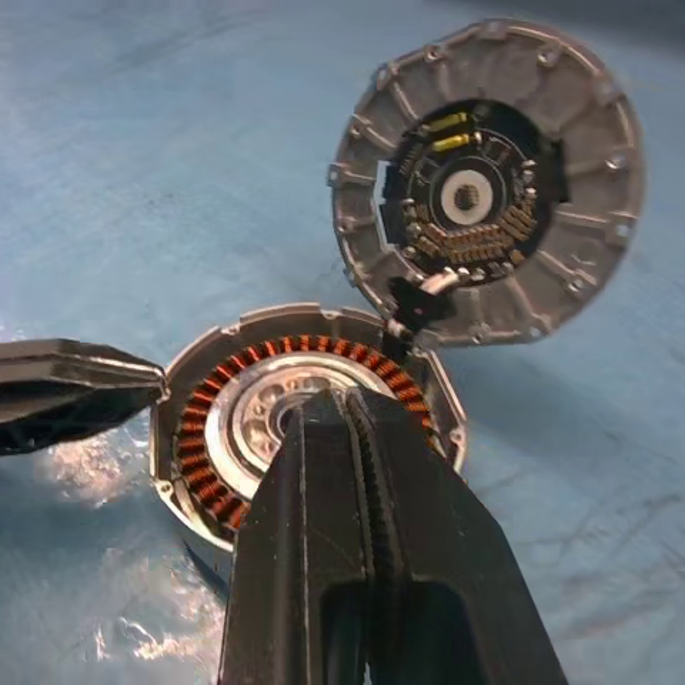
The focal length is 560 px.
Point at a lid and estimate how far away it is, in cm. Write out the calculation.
Location: (490, 160)
Edges: (333, 188), (642, 175)
Size in the image = sqrt((642 - 333)**2 + (188 - 175)**2) = 309 px
Real size ~ 9.2 cm
Distance from the camera = focal length * real size / size in the image = 560 * 9.2 / 309 = 16.7 cm
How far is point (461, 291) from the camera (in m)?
0.18
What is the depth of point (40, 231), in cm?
30.4
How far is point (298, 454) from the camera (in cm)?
7.7
